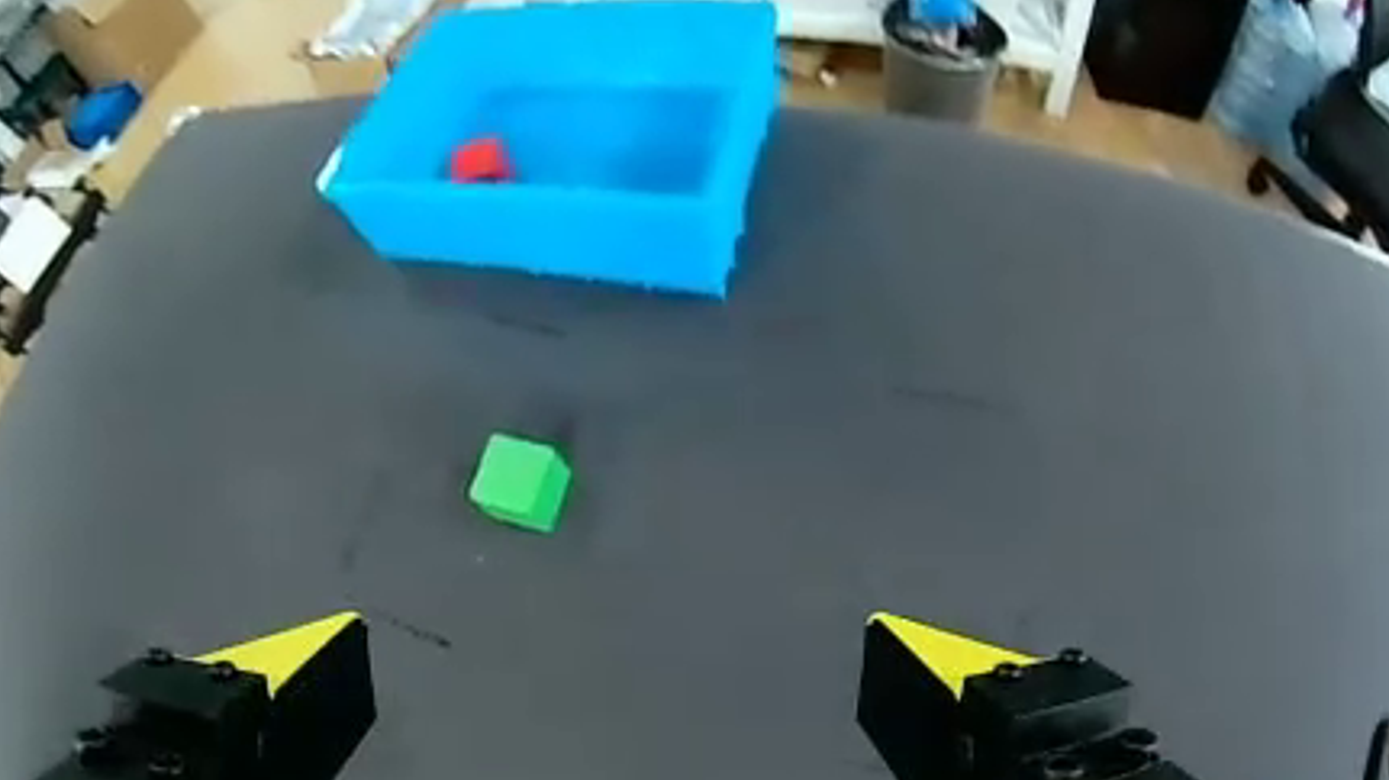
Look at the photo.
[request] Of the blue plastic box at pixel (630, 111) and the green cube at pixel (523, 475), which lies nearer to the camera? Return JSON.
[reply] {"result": "green cube"}
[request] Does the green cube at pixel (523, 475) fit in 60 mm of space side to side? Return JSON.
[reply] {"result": true}
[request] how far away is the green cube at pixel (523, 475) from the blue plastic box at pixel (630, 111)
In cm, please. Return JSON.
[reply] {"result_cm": 24.8}
